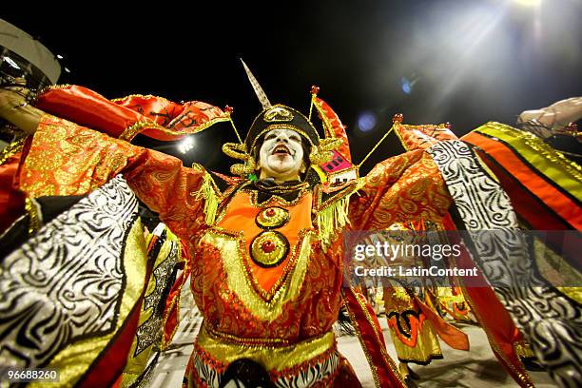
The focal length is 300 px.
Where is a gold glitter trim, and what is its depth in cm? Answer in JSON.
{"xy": [266, 352], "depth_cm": 72.9}
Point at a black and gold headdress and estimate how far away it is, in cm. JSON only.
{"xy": [277, 123], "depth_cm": 111.7}
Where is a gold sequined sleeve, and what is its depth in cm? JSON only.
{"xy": [108, 159], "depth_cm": 67.3}
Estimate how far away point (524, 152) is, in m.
0.646
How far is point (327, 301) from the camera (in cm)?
79.4
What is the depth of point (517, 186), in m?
0.639
